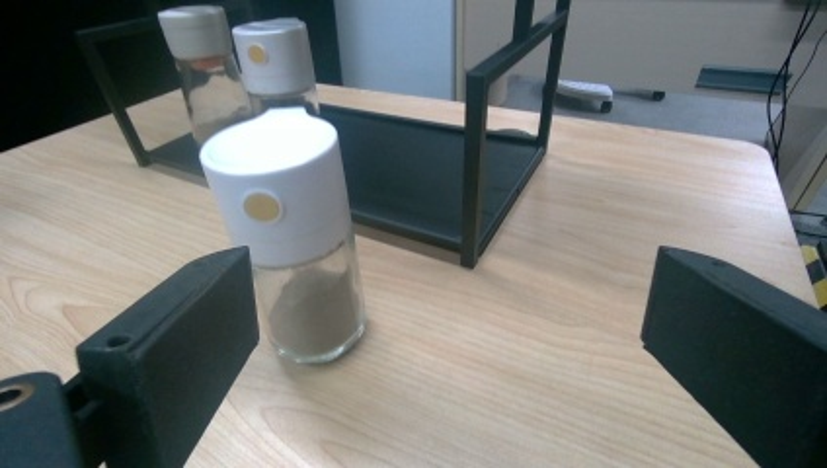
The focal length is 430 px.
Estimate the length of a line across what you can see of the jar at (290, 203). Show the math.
True span ~ 14.3 cm
Endpoints: (255, 115), (349, 350)
Span in pixels = sqrt((349 - 255)**2 + (350 - 115)**2) = 253 px
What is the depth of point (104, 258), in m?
0.37
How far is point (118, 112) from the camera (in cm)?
47.3
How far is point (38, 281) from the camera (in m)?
0.34
